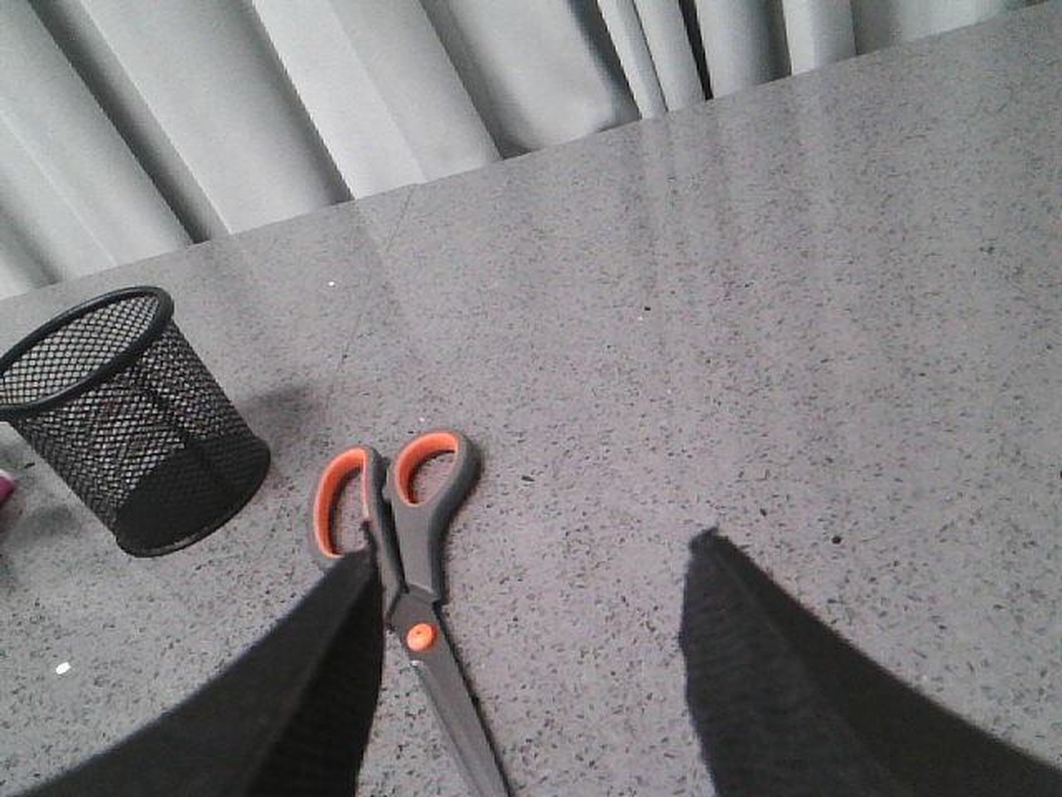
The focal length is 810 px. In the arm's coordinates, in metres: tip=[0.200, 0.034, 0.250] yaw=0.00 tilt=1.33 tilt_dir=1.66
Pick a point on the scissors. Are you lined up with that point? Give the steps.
Scissors: pixel (404, 523)
Spot straight below the gripper: below the picture
Offset right in the picture ~ -0.100 m
Offset up in the picture ~ 0.161 m
Picture right, in the arm's axes = (cos(yaw), sin(yaw)) = (cos(0.00), sin(0.00)) = (1.000, 0.000)
Picture up, in the arm's axes = (-sin(yaw), cos(yaw)) = (0.000, 1.000)
Move = offset right * picture right + offset up * picture up = -0.100 * (1.000, 0.000) + 0.161 * (0.000, 1.000) = (-0.100, 0.161) m
Target = tip + move = (0.200, 0.034) + (-0.100, 0.161) = (0.100, 0.195) m
Length of the move = sqrt((-0.100)**2 + 0.161**2) = 0.190 m
Lined up (within 0.02 m)? 0.190 >= 0.02, so no
